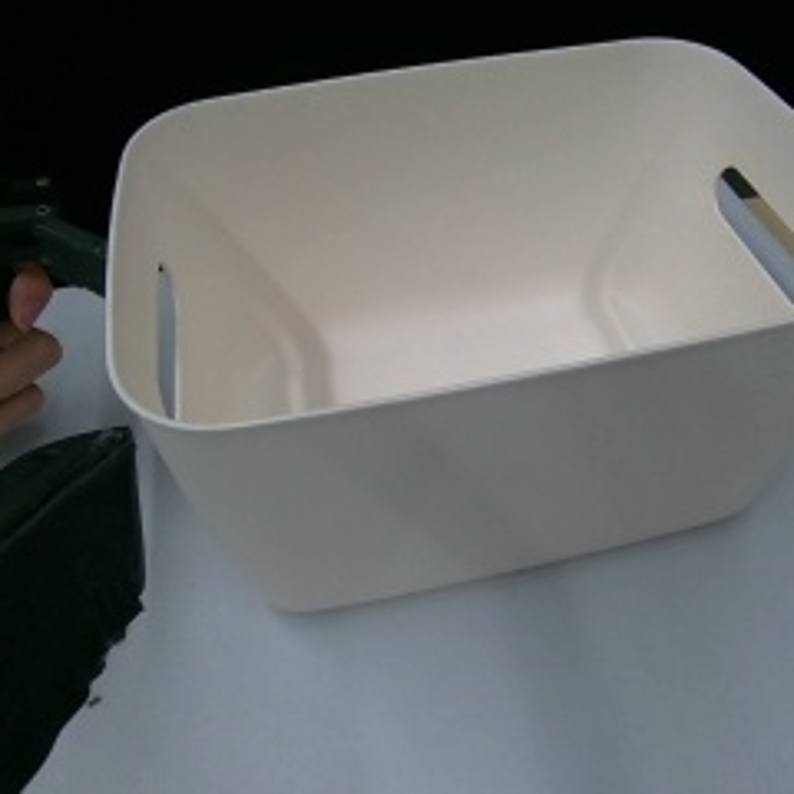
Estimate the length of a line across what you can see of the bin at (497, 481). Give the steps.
Actual span: about 22.4 cm
Edge pixels: (473, 62), (555, 558)
Span in pixels = sqrt((555 - 473)^2 + (558 - 62)^2) = 503 px
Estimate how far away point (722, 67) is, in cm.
32.4
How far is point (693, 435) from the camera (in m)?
0.255
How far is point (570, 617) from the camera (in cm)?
31.3
